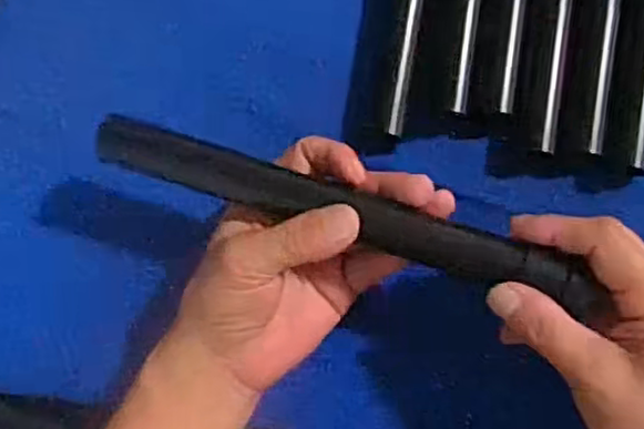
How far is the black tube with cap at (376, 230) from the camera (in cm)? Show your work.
Edge pixels: (99, 128), (613, 302)
True size ≈ 26.0 cm
Apparent size = √((613 − 99)² + (302 − 128)²) = 543 px
Focal length ≈ 740 px
Depth = focal length × true size / apparent size = 740 × 26.0 / 543 = 35.4 cm
